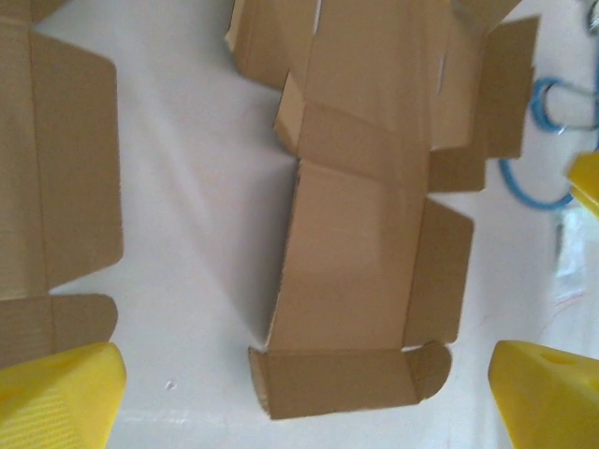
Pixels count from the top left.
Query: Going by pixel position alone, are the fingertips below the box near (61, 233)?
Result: yes
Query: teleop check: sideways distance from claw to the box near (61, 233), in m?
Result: 0.142 to the left
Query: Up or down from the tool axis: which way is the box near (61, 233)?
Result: down
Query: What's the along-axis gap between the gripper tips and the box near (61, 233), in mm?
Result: 119
